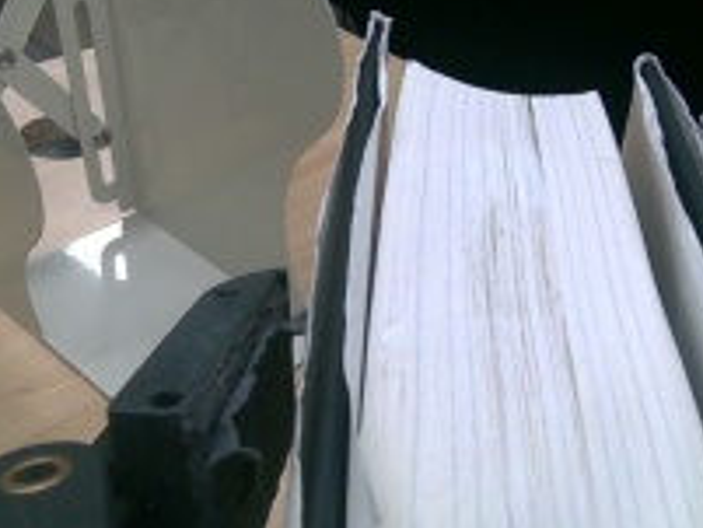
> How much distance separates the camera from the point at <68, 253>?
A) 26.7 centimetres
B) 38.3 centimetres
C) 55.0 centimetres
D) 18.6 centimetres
B
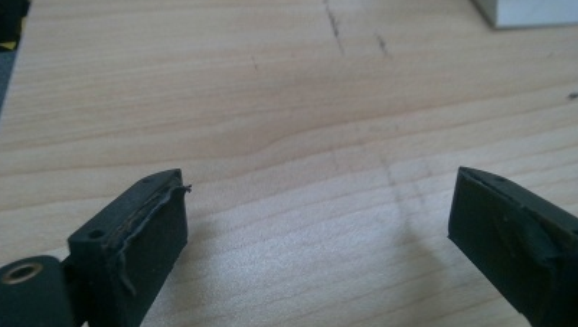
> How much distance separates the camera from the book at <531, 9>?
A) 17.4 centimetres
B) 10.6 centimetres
A
